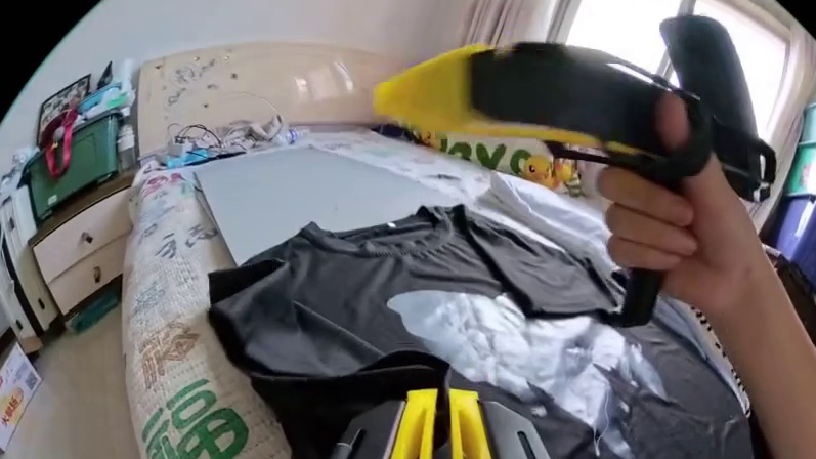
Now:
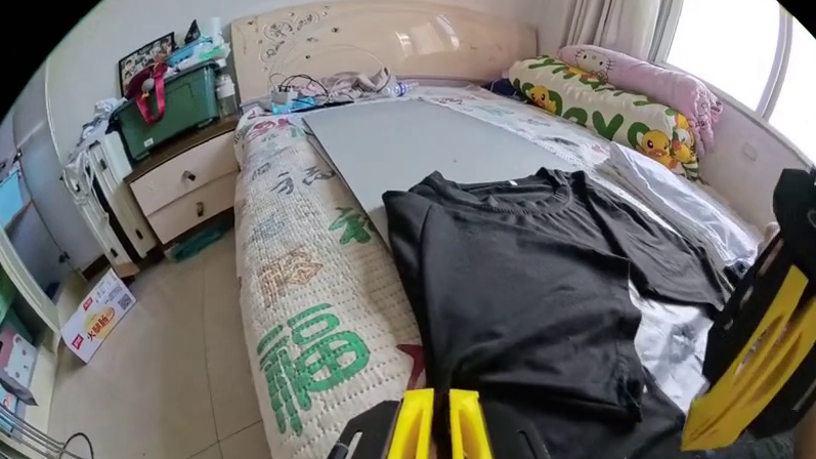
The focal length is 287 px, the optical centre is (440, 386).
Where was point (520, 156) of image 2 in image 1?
[401, 196]
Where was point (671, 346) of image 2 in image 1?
[565, 361]
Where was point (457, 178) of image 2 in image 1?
[334, 227]
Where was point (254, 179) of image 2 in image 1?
[141, 243]
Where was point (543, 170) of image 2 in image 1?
[422, 208]
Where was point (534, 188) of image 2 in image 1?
[414, 227]
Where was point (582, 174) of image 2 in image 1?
[462, 207]
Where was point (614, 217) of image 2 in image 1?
[495, 244]
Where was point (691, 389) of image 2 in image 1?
[595, 399]
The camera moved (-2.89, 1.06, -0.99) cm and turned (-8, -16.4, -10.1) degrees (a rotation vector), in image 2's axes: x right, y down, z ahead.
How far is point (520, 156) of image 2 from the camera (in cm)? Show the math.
In image 1: (401, 196)
Lens distortion: too large to triangulate
Estimated depth ≈ 47.7 cm
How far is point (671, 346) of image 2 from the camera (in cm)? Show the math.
In image 1: (565, 361)
Lens distortion: too large to triangulate
Estimated depth ≈ 24.1 cm
